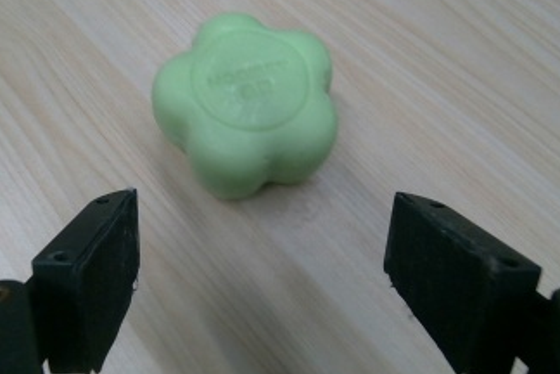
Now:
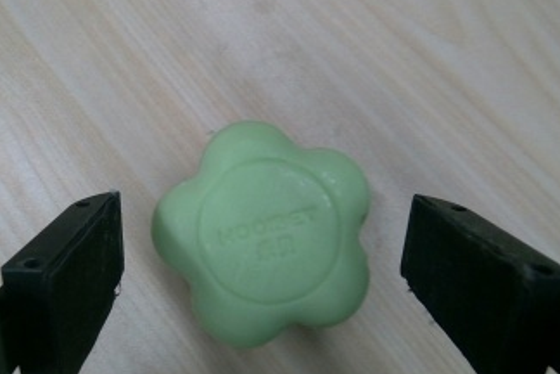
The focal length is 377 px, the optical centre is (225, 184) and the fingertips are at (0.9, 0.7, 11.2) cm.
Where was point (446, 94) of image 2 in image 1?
[392, 27]
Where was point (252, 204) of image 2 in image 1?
[235, 60]
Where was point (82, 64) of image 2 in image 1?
[91, 10]
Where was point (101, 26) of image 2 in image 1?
out of view
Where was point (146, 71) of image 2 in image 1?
[145, 15]
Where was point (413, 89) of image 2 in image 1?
[365, 24]
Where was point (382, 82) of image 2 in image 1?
[338, 19]
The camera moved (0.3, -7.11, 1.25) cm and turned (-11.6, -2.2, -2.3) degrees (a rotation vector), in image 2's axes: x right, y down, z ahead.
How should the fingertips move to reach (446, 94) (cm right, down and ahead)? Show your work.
Same point in image 1: (392, 27)
Lens distortion: small
Without the rotation = (392, 27) rotated by (11.6, 2.2, 2.3) degrees = (439, -68)
Parallax in y = -68 − 94 = -162 px
Pixels from centre = -68 − 184 = -252 px
Depth = (focal length × move down − pixels from centre × move ahead) / parallax = (377 × (-7.11) − (-252) × 1.25) / (-162) = (-2680.47 − (-315)) / (-162) = -2365.47 / (-162) = 14.6 cm
Right of the camera = (x − centre x) × depth / focal length = (446 − 225) × 14.6 / 377 = 8.6 cm
Down from the camera = (y − centre y) × depth / focal length = (94 − 184) × 14.6 / 377 = -3.5 cm
From the fingertips = (right, down, depth) − fingertips = (8.6, -3.5, 14.6) − (0.9, 0.7, 11.2) = (7.7, -4.2, 3.4) cm
Between the fingers? no
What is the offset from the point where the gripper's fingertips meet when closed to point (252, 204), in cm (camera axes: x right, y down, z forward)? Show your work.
Same point in image 1: (235, 60)
Lens distortion: small
Without the rotation = (235, 60) rotated by (11.6, 2.2, 2.3) degrees = (258, -31)
Parallax in y = -31 − 204 = -235 px
Pixels from centre = -31 − 184 = -215 px
Depth = (focal length × move down − pixels from centre × move ahead) / parallax = (377 × (-7.11) − (-215) × 1.25) / (-235) = (-2680.47 − (-268.75)) / (-235) = -2411.72 / (-235) = 10.3 cm
Right of the camera = (x − centre x) × depth / focal length = (252 − 225) × 10.3 / 377 = 0.7 cm
Down from the camera = (y − centre y) × depth / focal length = (204 − 184) × 10.3 / 377 = 0.5 cm
From the fingertips = (right, down, depth) − fingertips = (0.7, 0.5, 10.3) − (0.9, 0.7, 11.2) = (-0.2, -0.2, -0.9) cm
Between the fingers? yes
